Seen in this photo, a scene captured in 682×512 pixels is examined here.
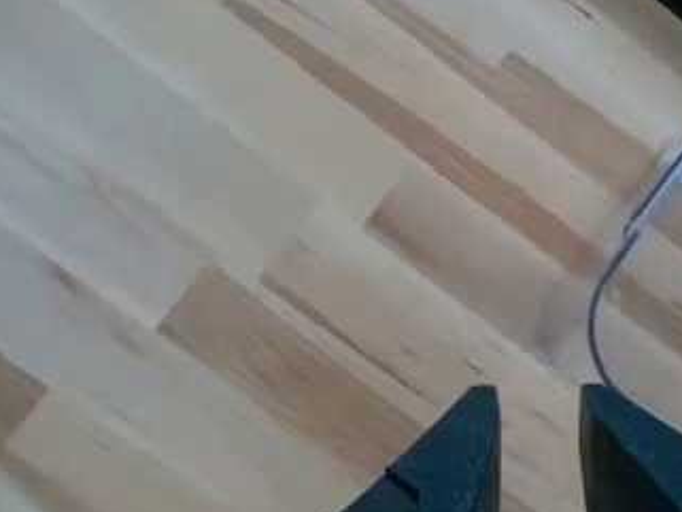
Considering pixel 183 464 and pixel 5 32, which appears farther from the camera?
pixel 5 32

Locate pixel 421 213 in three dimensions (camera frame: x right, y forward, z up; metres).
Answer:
(0.039, 0.325, 0.020)

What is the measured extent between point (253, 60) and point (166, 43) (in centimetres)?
3.8

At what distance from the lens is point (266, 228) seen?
326 millimetres

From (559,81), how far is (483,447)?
0.29 meters

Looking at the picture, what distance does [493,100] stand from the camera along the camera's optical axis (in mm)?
330

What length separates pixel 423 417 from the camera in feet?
1.03

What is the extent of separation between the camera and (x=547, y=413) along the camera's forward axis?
0.31m

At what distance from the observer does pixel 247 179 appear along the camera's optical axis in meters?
0.33

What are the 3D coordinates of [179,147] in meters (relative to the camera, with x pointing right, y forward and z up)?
(-0.070, 0.331, 0.048)

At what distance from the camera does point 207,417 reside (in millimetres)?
317

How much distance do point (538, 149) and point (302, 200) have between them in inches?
4.53

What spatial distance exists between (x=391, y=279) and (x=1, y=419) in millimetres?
176

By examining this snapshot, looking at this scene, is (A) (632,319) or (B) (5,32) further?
(B) (5,32)

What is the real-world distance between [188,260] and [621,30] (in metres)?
0.24

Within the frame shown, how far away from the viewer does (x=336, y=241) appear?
324 mm

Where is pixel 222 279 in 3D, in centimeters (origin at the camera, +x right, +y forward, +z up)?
(-5.1, 32.4, -1.1)

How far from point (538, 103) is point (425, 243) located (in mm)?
89

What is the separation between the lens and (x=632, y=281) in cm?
31.9

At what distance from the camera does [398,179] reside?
1.073ft
